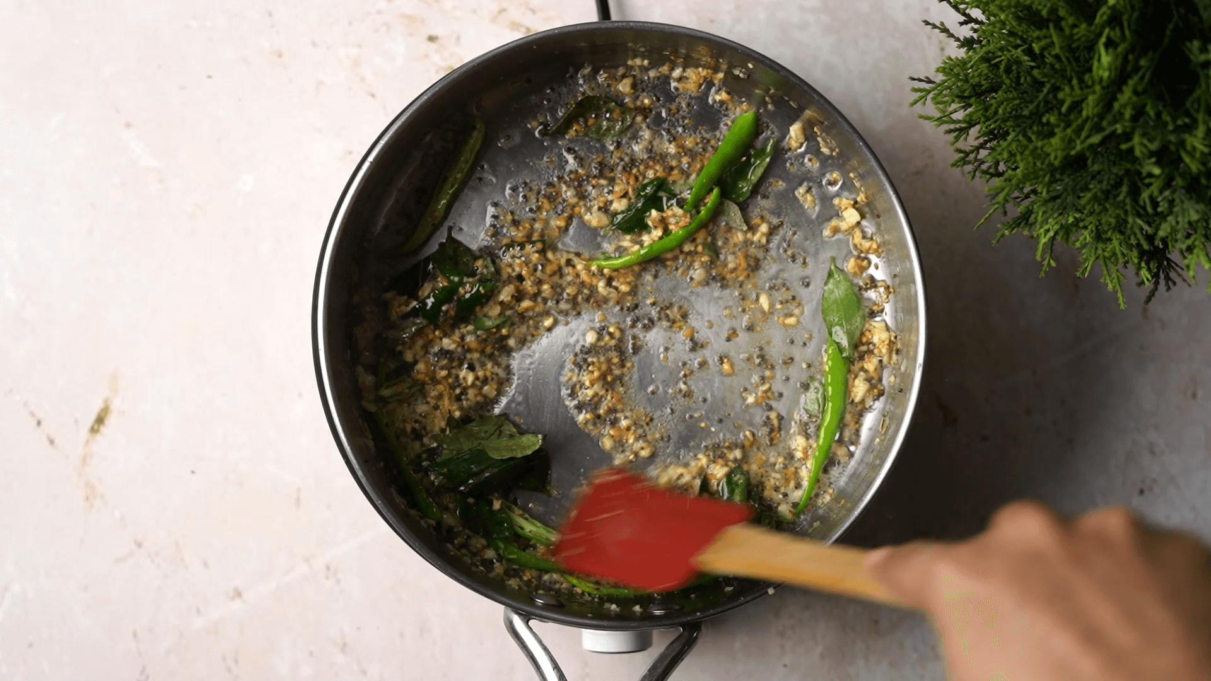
If I drew a straight line from the wooden spatula handle at [793, 562] to the green chili pepper at [836, 365], how long would it be? (in centimetres) Leave out the unit.
13.1

In this picture, how far from the camera is the wooden spatula handle at [793, 562]? (in centimetres) Leave out the unit.
36.8

Checking: how far is the green chili pepper at [836, 365] from my camera right now? (in centimetres) Leave out the unit.
47.4

